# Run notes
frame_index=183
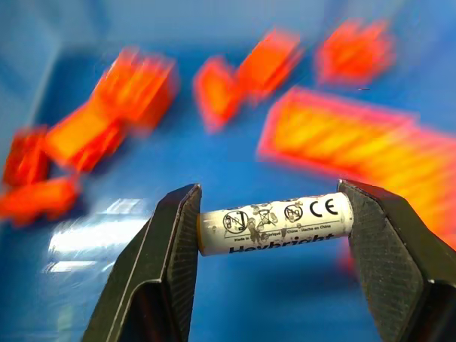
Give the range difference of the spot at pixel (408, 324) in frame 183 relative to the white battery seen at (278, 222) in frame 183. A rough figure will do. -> -0.03 m
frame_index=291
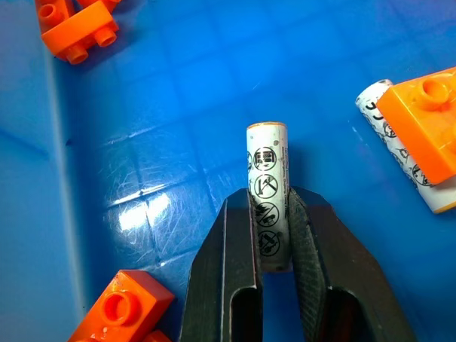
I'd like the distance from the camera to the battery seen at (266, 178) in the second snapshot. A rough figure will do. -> 0.10 m
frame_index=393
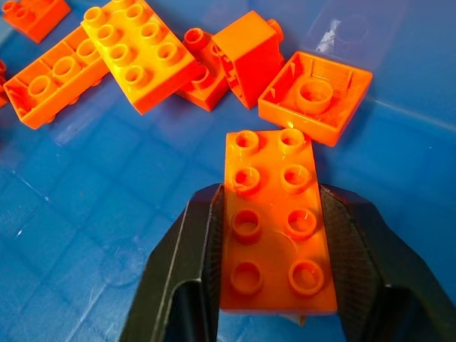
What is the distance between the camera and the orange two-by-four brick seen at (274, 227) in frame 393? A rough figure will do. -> 0.09 m
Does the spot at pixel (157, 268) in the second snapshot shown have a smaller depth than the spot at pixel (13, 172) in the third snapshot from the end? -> Yes
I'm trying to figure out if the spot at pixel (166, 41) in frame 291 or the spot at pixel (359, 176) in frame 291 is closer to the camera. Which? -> The spot at pixel (359, 176) in frame 291
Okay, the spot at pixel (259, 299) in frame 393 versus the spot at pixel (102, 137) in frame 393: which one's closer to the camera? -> The spot at pixel (259, 299) in frame 393
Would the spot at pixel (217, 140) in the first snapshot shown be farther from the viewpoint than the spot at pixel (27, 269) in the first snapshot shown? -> Yes
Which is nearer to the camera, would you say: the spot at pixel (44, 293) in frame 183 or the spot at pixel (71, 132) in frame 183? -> The spot at pixel (44, 293) in frame 183
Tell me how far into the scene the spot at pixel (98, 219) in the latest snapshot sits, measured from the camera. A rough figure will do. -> 0.13 m
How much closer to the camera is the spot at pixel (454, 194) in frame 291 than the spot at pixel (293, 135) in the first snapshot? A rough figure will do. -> 0.06 m
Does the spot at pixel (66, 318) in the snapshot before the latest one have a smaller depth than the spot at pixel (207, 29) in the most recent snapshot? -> Yes
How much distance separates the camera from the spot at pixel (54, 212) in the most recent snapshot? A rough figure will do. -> 0.13 m
